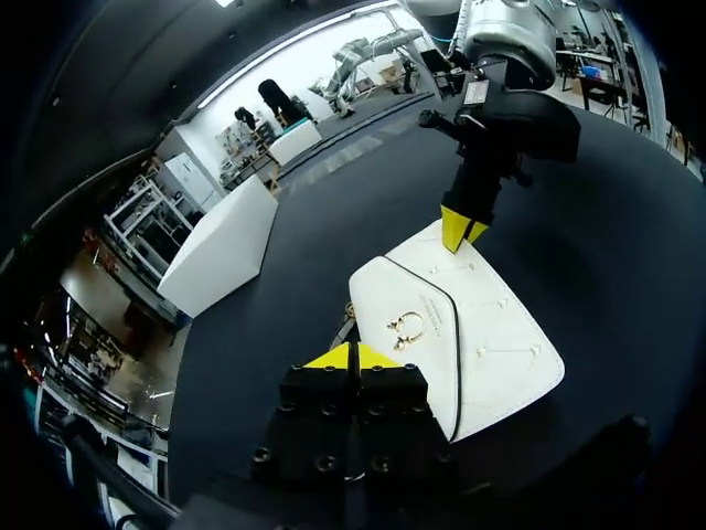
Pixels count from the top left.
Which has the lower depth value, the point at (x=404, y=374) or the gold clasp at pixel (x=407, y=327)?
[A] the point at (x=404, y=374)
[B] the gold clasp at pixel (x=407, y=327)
[A] the point at (x=404, y=374)
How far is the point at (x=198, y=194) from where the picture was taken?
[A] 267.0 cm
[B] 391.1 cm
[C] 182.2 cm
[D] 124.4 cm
[B] 391.1 cm
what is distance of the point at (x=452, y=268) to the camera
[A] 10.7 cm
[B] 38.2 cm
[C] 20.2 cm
[C] 20.2 cm
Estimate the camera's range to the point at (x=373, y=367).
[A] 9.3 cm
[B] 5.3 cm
[A] 9.3 cm
